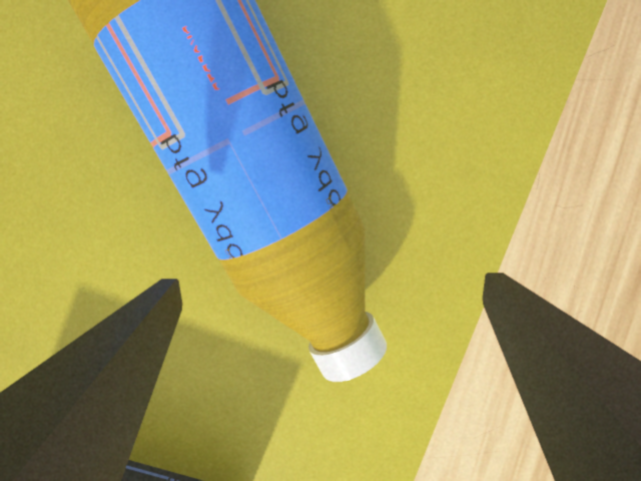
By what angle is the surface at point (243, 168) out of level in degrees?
5

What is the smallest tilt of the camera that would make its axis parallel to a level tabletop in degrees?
75

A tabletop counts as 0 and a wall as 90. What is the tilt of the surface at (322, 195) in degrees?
37

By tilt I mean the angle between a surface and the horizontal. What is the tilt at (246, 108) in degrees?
15

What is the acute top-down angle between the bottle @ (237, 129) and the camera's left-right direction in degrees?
63

